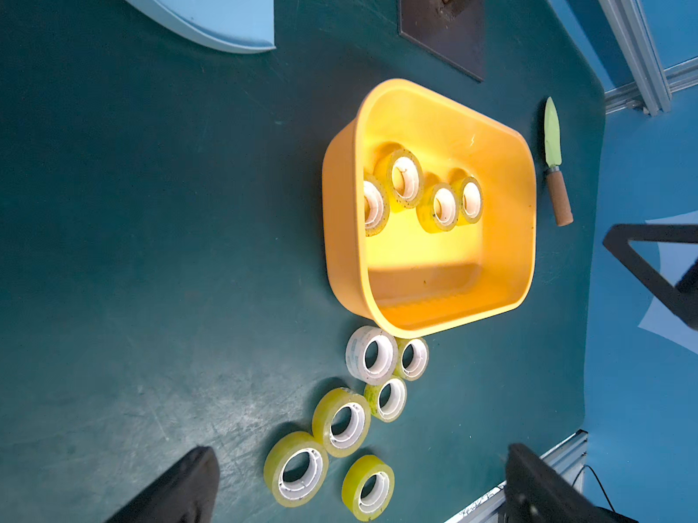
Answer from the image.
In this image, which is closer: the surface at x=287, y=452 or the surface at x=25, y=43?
the surface at x=25, y=43

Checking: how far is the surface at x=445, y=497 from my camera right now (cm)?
about 33.3 centimetres

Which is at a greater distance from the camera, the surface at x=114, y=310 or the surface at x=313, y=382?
the surface at x=313, y=382

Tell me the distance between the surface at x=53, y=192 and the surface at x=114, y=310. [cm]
about 6.0 centimetres

